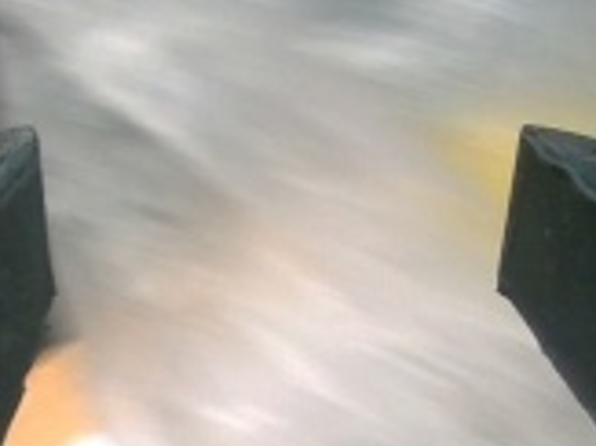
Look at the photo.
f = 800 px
camera-to-point at 524,250 distance:
4.5 inches
estimated depth of the point at 586,286:
3.8 inches
real distance the point at 586,286 to the point at 12,199:
2.7 inches
lens-to-point at 539,217 distance:
4.2 inches
the point at 586,374 depth value:
3.8 inches
the point at 12,371 distance from lens:
3.6 inches
the point at 12,199 observed depth:
3.7 inches
depth to the point at 564,276:
4.0 inches
